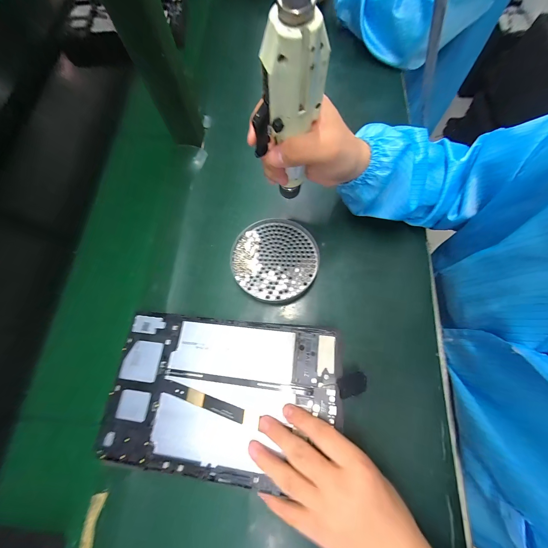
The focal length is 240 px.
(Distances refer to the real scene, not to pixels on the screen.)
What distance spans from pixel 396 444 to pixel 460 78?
85.8cm

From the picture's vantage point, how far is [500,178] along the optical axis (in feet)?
0.795

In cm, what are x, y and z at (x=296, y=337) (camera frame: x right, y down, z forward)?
(2.4, 6.9, 25.9)

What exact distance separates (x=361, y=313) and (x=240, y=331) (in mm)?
158

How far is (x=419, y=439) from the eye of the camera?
0.854ft

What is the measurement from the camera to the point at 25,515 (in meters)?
0.258

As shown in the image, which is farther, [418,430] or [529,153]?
[418,430]

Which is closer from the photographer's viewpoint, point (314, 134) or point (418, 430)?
point (314, 134)

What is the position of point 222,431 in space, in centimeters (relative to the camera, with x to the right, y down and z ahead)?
(-5.1, 15.7, 23.6)

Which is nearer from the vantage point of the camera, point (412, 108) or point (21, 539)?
point (21, 539)

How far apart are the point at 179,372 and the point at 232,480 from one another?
114mm

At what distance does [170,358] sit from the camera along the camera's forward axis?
0.869 feet

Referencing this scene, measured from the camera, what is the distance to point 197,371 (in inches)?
10.09

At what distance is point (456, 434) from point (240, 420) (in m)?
0.235

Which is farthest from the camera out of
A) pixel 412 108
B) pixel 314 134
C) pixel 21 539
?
pixel 412 108

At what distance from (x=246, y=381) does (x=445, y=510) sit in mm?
233

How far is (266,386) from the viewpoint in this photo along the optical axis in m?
0.243

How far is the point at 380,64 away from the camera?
47.1 cm

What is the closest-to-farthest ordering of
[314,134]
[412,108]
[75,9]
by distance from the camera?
1. [314,134]
2. [75,9]
3. [412,108]

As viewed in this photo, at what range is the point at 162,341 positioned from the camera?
0.272m

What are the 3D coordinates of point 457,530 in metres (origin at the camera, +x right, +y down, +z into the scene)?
(0.175, 0.244, 0.226)

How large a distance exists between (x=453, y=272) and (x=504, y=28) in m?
1.802

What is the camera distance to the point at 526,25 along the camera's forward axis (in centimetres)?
121.8
